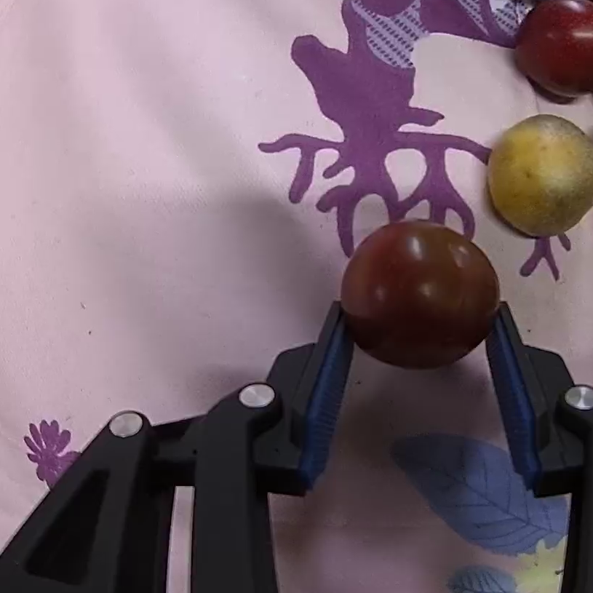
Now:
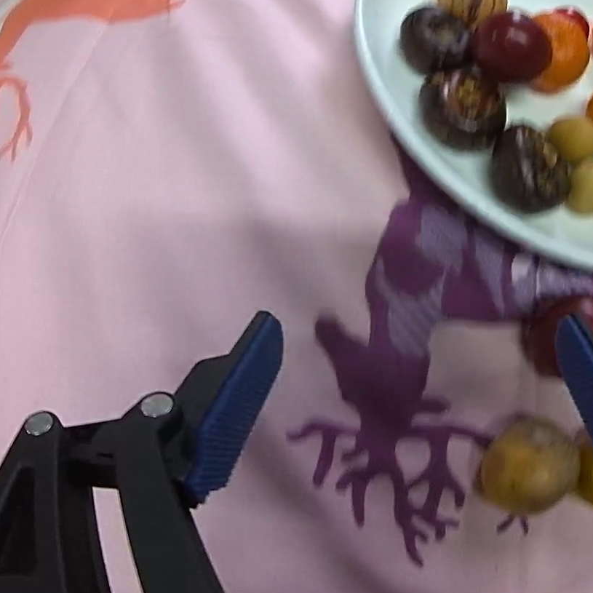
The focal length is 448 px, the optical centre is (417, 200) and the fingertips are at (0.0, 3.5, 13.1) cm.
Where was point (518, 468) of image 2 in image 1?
[530, 153]
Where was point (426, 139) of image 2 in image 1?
out of view
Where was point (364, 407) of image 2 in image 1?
[347, 121]
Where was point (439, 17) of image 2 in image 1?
out of view
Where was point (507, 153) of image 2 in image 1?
out of view
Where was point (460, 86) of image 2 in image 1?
out of view
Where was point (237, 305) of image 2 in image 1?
[212, 37]
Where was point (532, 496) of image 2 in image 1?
[554, 189]
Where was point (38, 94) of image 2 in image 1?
out of view
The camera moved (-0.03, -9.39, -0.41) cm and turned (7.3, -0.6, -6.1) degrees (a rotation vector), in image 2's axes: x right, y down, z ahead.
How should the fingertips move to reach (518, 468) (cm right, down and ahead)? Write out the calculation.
Same point in image 1: (530, 153)
Lens distortion: too large to triangulate
Depth by eye: about 14.5 cm
Right of the camera: about 3.8 cm
Down from the camera: about 10.2 cm
From the fingertips = (right, down, depth) - fingertips = (3.8, 10.2, 14.5) - (0.0, 3.5, 13.1) = (3.8, 6.7, 1.4) cm
Would closing now pinch that exact spot? no
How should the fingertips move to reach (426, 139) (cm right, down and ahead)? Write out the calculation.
Same point in image 1: out of view, so can't triangulate
Depth by eye: about 20.4 cm
Right of the camera = (x - centre x) * depth / focal length = (426 - 417) * 20.4 / 448 = 0.4 cm
Down from the camera = (y - centre y) * depth / focal length = (139 - 200) * 20.4 / 448 = -2.8 cm
From the fingertips = (right, down, depth) - fingertips = (0.4, -2.8, 20.4) - (0.0, 3.5, 13.1) = (0.4, -6.3, 7.3) cm
Would closing now pinch that exact spot? no
